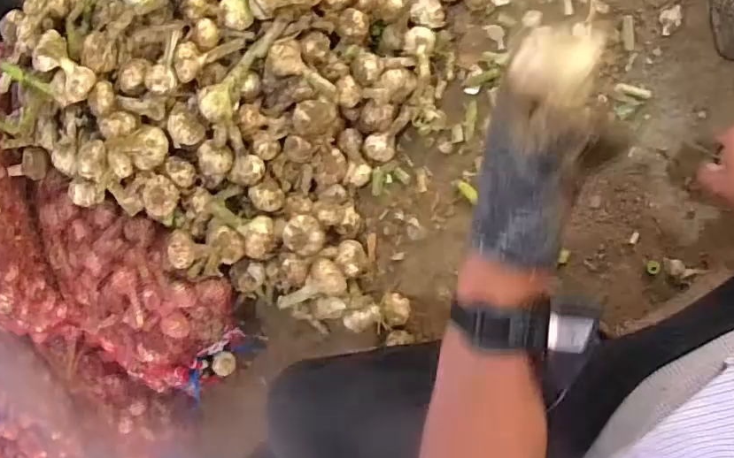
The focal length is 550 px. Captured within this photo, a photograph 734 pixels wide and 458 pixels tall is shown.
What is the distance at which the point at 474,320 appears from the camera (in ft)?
1.147

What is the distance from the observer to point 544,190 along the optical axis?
0.989 feet

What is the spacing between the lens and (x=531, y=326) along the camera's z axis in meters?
0.340

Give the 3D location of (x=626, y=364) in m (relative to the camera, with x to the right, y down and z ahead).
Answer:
(0.206, 0.118, 0.403)

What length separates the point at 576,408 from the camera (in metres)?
0.416

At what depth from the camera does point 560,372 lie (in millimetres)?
350

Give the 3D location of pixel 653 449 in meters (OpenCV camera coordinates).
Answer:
(0.167, 0.145, 0.286)

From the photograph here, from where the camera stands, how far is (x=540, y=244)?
1.075ft

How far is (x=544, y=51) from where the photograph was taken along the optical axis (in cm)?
32.4

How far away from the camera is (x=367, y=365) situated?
0.488 meters

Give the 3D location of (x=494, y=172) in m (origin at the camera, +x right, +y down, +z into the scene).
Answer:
(0.080, -0.035, 0.335)

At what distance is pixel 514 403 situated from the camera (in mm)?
346
